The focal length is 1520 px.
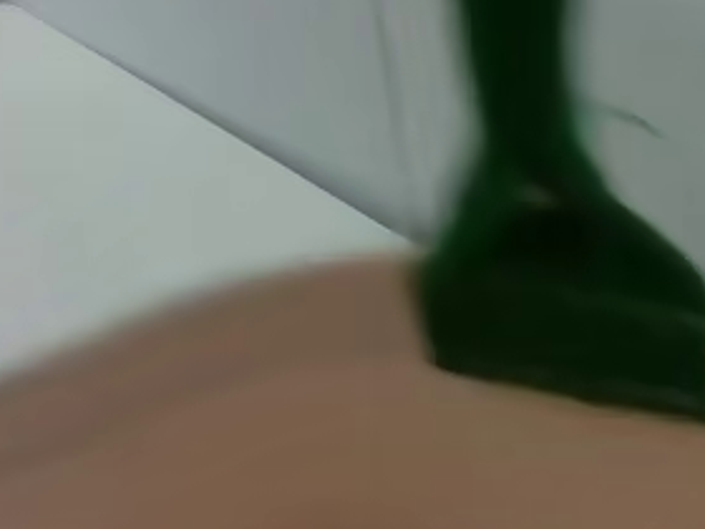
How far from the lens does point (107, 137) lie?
633 millimetres

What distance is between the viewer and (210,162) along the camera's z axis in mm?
606

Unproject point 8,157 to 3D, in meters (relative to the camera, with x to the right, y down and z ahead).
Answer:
(-0.143, -0.045, 0.633)

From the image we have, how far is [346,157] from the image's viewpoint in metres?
0.56

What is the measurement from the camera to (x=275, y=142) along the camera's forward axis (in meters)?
0.60

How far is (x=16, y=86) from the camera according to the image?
68.2cm

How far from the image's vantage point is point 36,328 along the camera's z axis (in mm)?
536

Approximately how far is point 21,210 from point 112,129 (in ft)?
0.20

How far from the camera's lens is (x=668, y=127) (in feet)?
1.33

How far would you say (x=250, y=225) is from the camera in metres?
0.57

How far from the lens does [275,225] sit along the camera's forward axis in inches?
22.20

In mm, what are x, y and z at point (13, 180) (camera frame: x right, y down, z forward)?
(-138, -34, 619)

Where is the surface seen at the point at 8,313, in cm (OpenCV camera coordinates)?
(-12.3, 1.7, 54.7)
